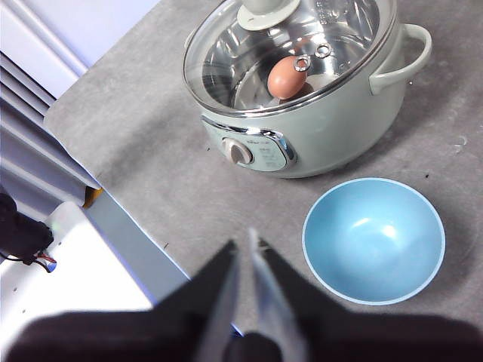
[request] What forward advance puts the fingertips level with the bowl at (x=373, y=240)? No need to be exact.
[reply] Around 18 centimeters
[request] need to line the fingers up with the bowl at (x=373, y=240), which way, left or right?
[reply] Right
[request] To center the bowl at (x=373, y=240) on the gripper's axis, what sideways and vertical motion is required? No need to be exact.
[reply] 13 centimeters right, 11 centimeters down
